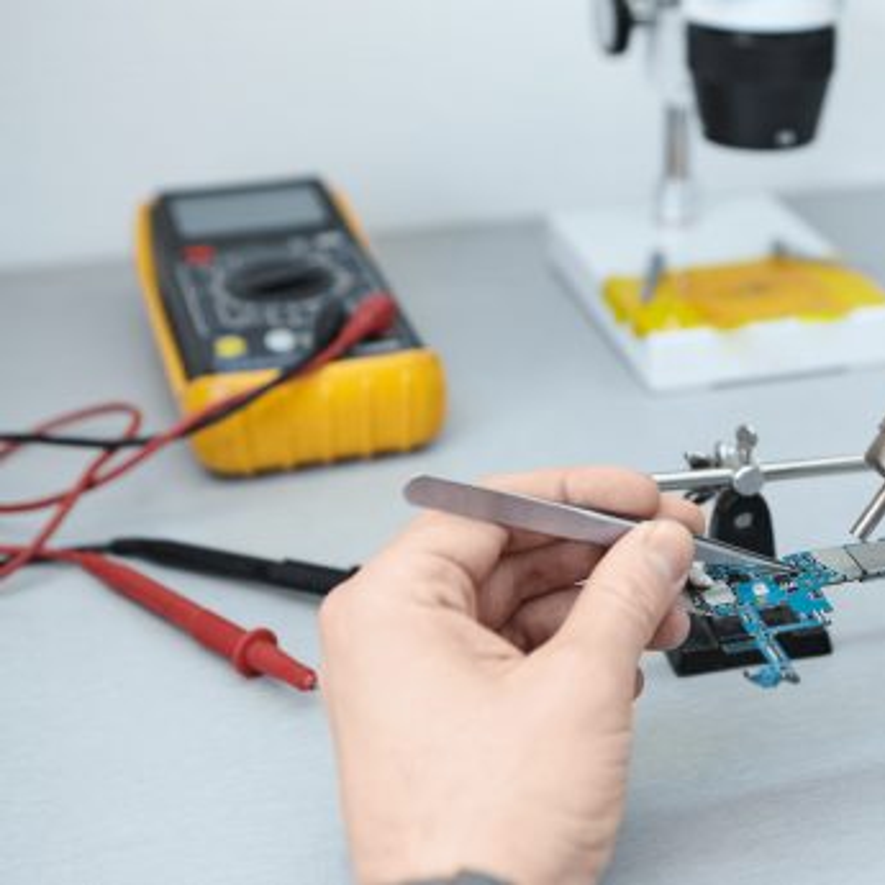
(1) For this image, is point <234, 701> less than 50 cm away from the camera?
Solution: Nope.
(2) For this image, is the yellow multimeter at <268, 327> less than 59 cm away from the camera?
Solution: Nope.
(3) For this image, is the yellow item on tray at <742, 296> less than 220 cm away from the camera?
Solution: Yep.
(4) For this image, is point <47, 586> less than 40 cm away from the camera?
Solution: Nope.
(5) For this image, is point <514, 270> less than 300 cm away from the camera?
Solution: Yep.
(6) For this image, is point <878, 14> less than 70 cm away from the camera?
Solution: Nope.
